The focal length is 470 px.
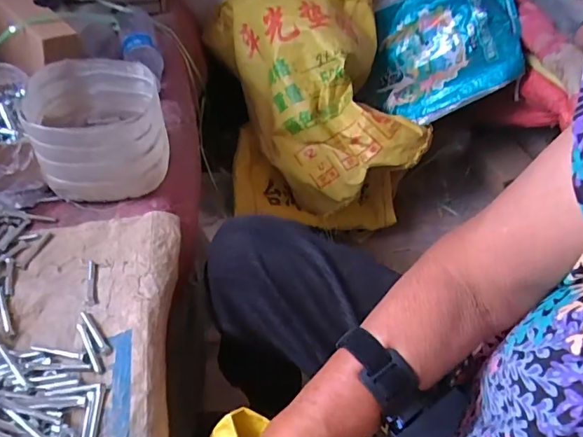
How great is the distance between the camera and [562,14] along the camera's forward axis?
0.940m

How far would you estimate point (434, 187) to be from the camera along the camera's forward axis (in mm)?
1229

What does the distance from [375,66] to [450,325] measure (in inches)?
33.49

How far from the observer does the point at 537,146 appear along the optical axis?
4.133ft

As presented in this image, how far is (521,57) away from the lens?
35.58 inches

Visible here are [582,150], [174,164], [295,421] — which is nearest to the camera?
[582,150]

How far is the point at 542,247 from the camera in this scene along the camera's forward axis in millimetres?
301

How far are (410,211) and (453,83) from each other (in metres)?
0.361

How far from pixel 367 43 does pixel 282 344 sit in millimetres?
744

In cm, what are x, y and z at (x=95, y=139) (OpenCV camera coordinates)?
(-21.7, -8.7, 52.1)

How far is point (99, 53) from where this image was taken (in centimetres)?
83.0

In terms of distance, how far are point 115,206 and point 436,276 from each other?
0.405 m

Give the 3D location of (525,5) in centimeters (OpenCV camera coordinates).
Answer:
(48.3, -44.0, 100.8)

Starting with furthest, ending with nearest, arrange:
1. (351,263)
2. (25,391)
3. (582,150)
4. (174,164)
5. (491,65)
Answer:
(491,65)
(174,164)
(351,263)
(25,391)
(582,150)

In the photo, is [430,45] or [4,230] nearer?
[4,230]

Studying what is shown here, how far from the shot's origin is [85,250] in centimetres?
54.4

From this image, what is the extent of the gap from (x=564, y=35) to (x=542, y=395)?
0.852 metres

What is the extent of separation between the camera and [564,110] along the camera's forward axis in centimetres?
85.4

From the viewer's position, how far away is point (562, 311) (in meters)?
0.295

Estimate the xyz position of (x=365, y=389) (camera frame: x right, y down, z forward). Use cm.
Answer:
(5.5, 12.7, 34.4)

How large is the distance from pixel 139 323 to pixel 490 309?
0.328 m

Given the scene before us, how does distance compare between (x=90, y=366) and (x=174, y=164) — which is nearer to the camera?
(x=90, y=366)

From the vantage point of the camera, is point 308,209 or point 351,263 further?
point 308,209
